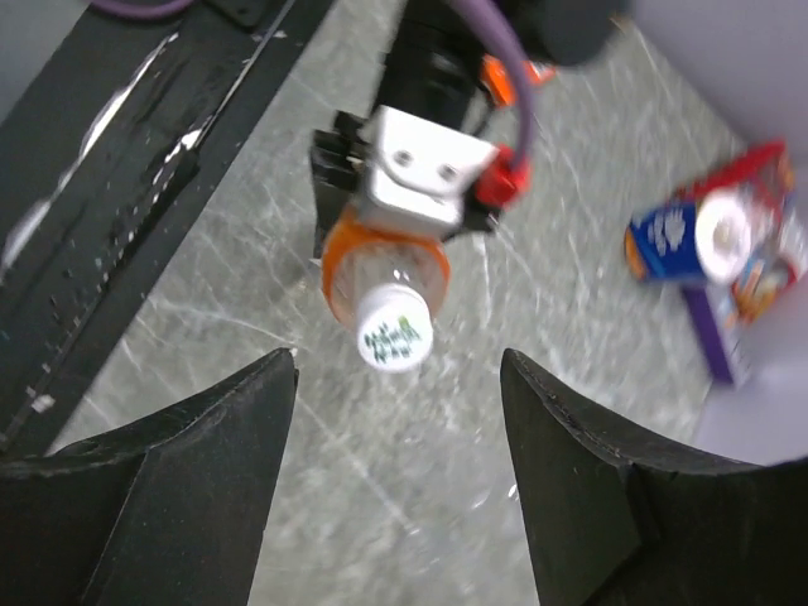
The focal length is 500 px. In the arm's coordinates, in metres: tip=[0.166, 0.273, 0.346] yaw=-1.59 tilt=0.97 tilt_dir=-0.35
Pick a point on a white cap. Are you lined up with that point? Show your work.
White cap: pixel (394, 318)
Spot straight below the gripper: (350, 350)
Gap right in the picture: about 0.014 m
Gap up in the picture: about 0.012 m
Picture right, in the arm's axes = (cos(yaw), sin(yaw)) = (cos(-1.59), sin(-1.59)) = (-0.019, -1.000)
Picture up, in the arm's axes = (-sin(yaw), cos(yaw)) = (1.000, -0.019)
Move = gap right * picture right + gap up * picture up = 0.014 * (-0.019, -1.000) + 0.012 * (1.000, -0.019) = (0.012, -0.014) m
New position = tip + move = (0.166, 0.273) + (0.012, -0.014) = (0.178, 0.259) m
Distance to move = sqrt(0.012^2 + (-0.014)^2) = 0.018 m
Lined up (within 0.02 m)? 0.018 < 0.02, so yes
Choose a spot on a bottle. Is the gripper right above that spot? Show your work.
Bottle: pixel (385, 280)
Spot straight below the gripper: (350, 350)
Gap right in the picture: about 0.018 m
Gap up in the picture: about 0.027 m
Picture right, in the arm's axes = (cos(yaw), sin(yaw)) = (cos(-1.59), sin(-1.59)) = (-0.019, -1.000)
Picture up, in the arm's axes = (-sin(yaw), cos(yaw)) = (1.000, -0.019)
Move = gap right * picture right + gap up * picture up = 0.018 * (-0.019, -1.000) + 0.027 * (1.000, -0.019) = (0.027, -0.019) m
New position = tip + move = (0.166, 0.273) + (0.027, -0.019) = (0.193, 0.254) m
Distance to move = sqrt(0.027^2 + (-0.019)^2) = 0.033 m
Lined up (within 0.02 m)? 0.033 >= 0.02, so no
